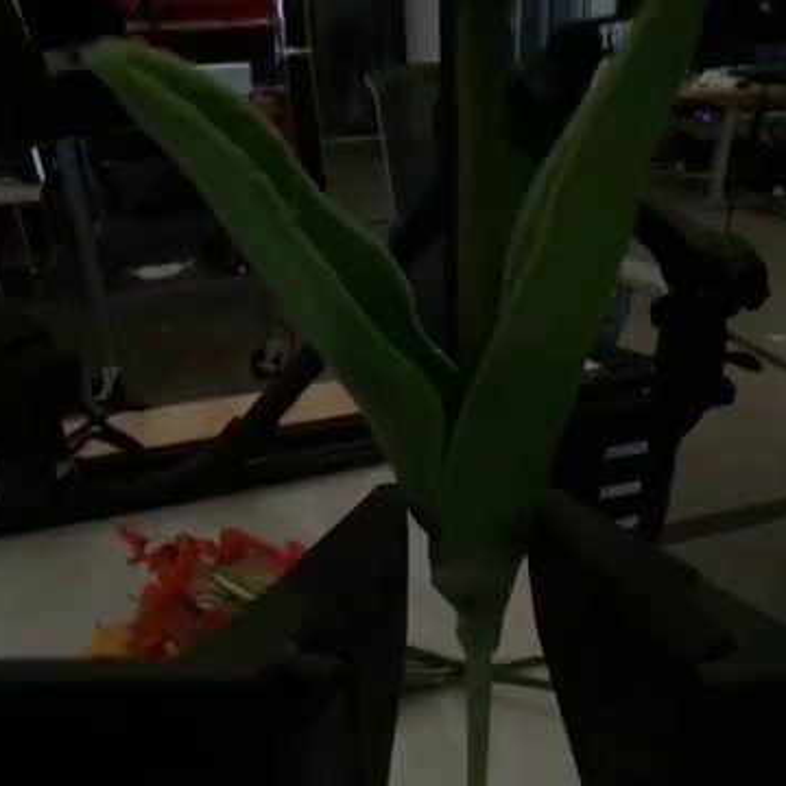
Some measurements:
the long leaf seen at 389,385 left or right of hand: Left
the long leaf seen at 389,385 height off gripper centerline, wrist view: Up by 0.02 m
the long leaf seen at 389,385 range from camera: 0.10 m
